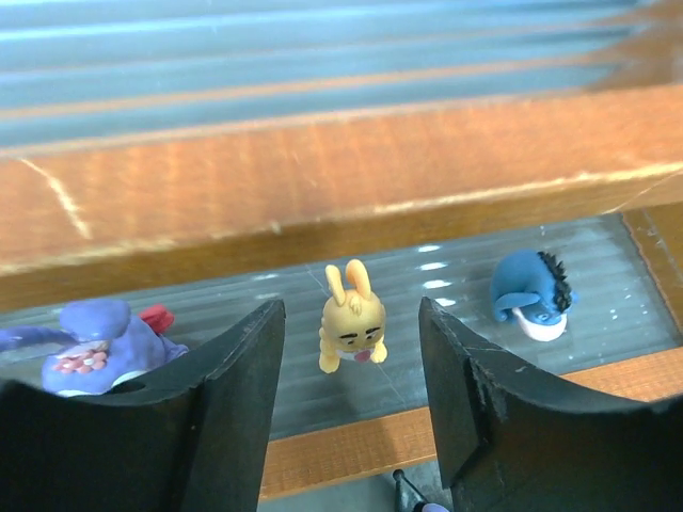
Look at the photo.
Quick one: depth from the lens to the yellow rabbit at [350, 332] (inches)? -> Roughly 5.8 in from the viewpoint.
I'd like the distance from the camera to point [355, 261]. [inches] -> Roughly 6.0 in.
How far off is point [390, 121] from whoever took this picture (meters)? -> I'd estimate 0.062 m.
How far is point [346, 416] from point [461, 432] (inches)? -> It's about 4.2 in.
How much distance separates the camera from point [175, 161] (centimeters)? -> Its depth is about 5.6 cm.
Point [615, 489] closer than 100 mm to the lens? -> yes
